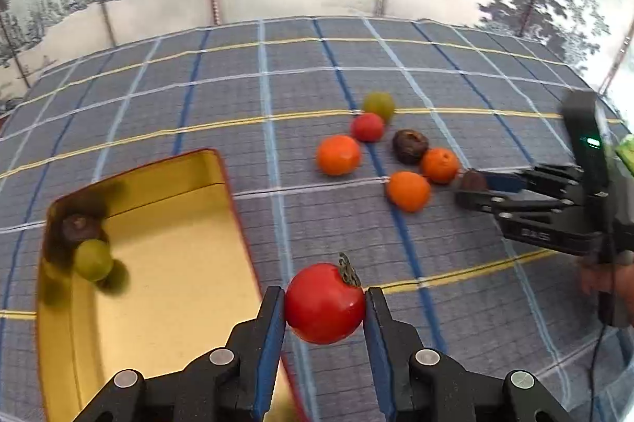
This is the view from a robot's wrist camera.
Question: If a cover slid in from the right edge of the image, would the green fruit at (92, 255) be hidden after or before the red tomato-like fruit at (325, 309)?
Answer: after

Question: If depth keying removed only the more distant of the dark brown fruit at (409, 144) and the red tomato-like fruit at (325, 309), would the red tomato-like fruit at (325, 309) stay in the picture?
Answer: yes

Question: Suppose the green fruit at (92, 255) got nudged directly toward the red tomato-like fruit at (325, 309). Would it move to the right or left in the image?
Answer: right

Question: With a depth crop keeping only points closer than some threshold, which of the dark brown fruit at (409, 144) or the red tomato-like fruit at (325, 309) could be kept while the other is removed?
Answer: the red tomato-like fruit

